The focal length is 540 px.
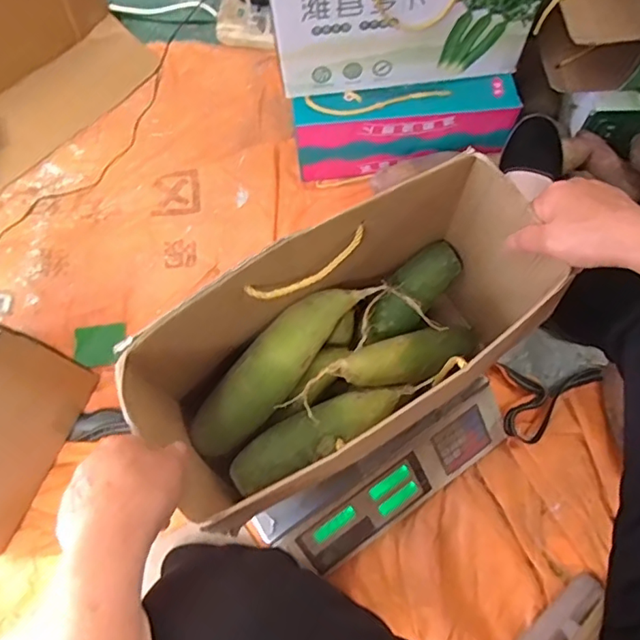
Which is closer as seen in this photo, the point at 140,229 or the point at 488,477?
the point at 488,477

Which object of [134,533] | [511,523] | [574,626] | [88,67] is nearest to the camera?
[134,533]

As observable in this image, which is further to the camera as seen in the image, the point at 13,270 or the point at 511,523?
the point at 13,270

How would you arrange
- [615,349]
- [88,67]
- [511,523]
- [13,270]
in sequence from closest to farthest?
1. [615,349]
2. [511,523]
3. [13,270]
4. [88,67]

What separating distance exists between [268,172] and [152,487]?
0.658 metres

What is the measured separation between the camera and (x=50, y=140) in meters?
0.986

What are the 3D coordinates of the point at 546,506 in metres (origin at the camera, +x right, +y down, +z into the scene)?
(0.306, 0.251, 0.718)

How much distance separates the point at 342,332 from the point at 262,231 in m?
0.327

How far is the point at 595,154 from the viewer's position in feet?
2.609

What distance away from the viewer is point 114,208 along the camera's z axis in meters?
0.908

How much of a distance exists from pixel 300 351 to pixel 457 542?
1.231ft

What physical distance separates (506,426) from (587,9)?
557mm

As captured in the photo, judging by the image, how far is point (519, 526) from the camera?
2.333 ft

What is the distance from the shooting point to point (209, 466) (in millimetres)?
570

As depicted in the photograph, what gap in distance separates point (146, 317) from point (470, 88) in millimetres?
599

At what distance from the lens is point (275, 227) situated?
0.866 meters

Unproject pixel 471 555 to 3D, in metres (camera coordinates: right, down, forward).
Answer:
(0.199, 0.308, 0.704)

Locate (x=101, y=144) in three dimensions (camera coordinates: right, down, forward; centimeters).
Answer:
(-37.9, -30.7, 95.6)

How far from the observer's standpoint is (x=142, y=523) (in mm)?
316

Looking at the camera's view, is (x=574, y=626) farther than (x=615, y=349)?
Yes

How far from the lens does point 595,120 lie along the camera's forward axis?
2.595 feet

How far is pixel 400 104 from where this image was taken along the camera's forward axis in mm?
783

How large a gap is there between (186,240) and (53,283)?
0.211m
